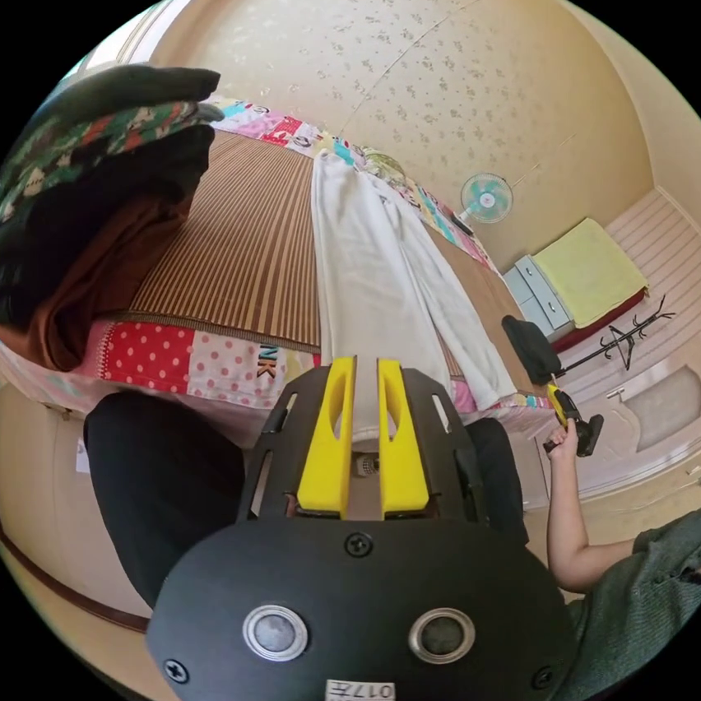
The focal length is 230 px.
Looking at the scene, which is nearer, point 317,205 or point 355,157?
point 317,205

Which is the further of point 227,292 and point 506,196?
point 506,196

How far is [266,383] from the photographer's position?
363mm

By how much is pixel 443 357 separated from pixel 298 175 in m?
0.843

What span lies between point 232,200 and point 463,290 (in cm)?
91.4

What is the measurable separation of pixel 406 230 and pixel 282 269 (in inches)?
26.67

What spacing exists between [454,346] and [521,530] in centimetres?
56.1

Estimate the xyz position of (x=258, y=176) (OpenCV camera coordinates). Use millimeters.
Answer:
(-312, -575, 617)

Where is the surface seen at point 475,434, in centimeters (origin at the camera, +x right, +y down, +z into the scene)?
(37.7, 25.4, 61.1)

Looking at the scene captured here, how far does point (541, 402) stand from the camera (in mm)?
946

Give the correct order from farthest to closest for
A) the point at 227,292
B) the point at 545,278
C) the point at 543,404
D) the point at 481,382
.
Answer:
the point at 545,278
the point at 543,404
the point at 481,382
the point at 227,292

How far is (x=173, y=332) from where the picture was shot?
29.9 centimetres

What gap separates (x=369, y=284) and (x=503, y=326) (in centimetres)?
92.6

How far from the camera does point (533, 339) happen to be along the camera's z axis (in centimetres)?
102.2

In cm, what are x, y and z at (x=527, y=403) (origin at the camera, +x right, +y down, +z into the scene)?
(80.2, 23.2, 84.3)

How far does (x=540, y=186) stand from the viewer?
1.621 meters

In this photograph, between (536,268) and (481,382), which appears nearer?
(481,382)

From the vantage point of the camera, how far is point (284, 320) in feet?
1.338

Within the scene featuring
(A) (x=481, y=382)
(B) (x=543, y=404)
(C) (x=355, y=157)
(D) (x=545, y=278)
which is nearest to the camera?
(A) (x=481, y=382)

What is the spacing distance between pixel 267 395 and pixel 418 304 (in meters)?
0.470

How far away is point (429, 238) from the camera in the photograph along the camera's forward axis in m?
0.961

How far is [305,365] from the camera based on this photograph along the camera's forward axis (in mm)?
396

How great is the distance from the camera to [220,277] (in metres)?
0.379
